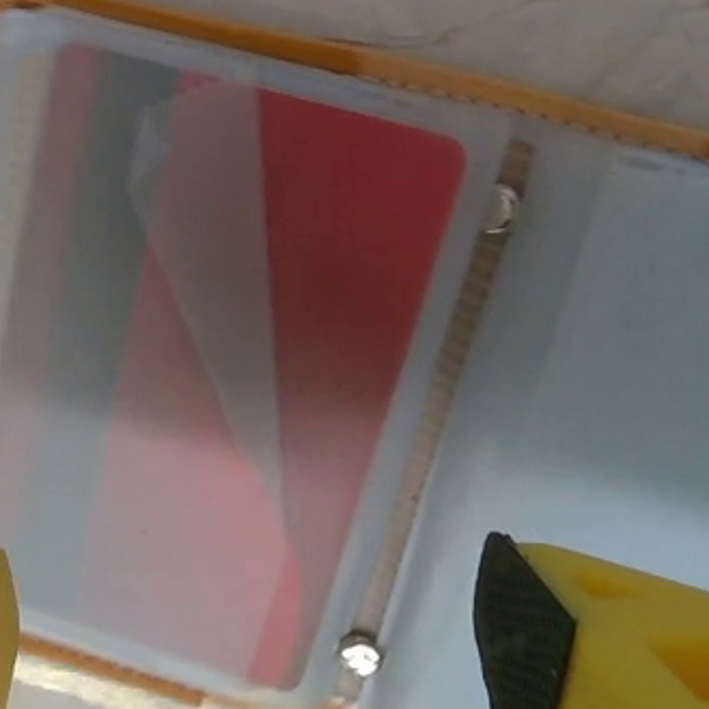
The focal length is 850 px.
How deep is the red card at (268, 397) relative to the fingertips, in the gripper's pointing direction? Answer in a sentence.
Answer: Looking down the gripper's axis, the fingertips are behind the red card at (268, 397) by 2.7 centimeters.
